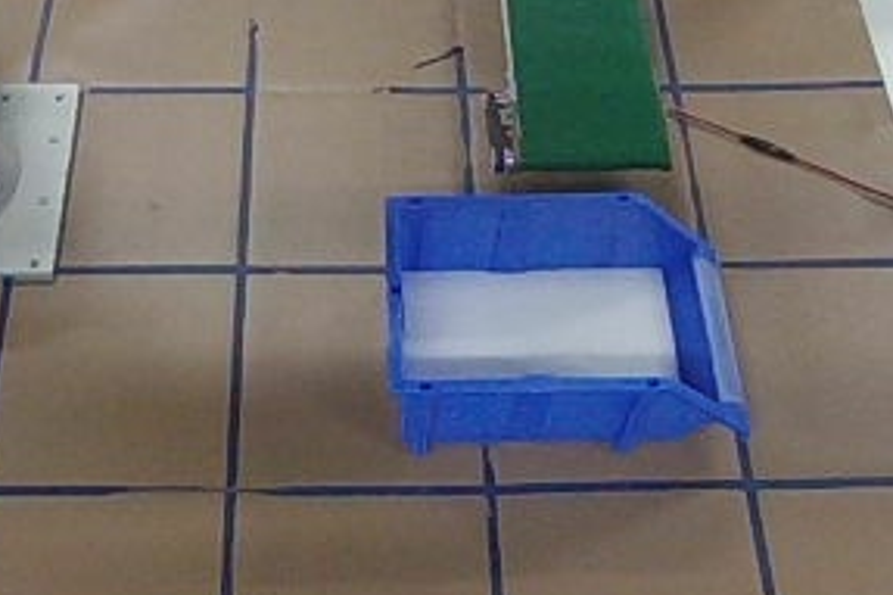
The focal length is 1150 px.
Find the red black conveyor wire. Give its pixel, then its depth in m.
(766, 147), 1.254 m
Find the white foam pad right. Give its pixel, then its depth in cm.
(555, 319), 111.3 cm
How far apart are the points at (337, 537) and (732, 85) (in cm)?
69.0
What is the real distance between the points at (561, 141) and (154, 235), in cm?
43.4
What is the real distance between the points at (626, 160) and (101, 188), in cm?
55.4
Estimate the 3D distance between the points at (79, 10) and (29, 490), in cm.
60.0
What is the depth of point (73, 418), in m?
1.102
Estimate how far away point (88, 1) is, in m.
1.364
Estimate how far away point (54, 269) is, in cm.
118.2
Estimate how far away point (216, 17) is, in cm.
135.2
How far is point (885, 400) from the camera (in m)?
1.099
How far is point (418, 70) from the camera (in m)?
1.307
